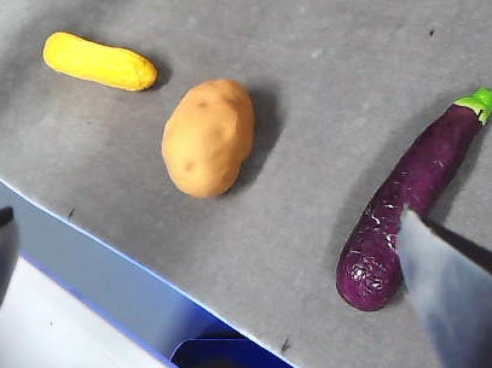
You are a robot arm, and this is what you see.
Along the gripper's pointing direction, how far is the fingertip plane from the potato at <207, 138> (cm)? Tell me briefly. Close to 23.8 cm.
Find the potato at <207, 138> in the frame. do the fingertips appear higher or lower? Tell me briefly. In the frame, the fingertips appear lower than the potato at <207, 138>.
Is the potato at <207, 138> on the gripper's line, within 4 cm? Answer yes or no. No.
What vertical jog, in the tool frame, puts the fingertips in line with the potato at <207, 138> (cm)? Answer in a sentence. Move 8.2 cm down.
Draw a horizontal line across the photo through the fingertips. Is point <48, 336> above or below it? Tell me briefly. Point <48, 336> appears below the fingertips in the photo.
